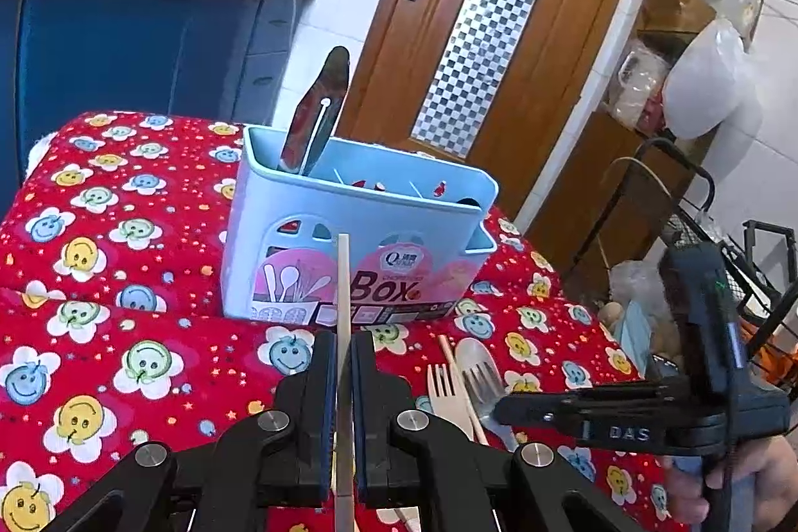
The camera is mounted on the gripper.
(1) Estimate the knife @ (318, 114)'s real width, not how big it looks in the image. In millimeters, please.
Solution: ~18 mm.
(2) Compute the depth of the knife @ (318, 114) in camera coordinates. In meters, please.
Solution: ~0.170 m.
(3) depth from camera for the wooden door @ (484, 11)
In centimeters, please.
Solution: ~128.0 cm.
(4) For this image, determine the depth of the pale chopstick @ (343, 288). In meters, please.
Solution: ~0.137 m.
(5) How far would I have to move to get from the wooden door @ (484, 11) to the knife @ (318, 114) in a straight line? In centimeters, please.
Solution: ~148.4 cm.
